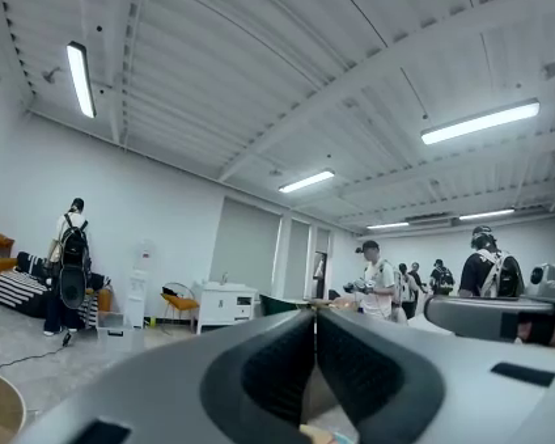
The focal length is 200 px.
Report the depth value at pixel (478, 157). About 170.3 centimetres
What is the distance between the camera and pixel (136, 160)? About 303.3 centimetres
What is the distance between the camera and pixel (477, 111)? About 122.6 centimetres
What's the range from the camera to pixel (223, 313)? About 316.4 centimetres
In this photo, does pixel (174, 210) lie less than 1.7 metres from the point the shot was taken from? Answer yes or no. No
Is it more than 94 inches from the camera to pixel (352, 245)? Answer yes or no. Yes
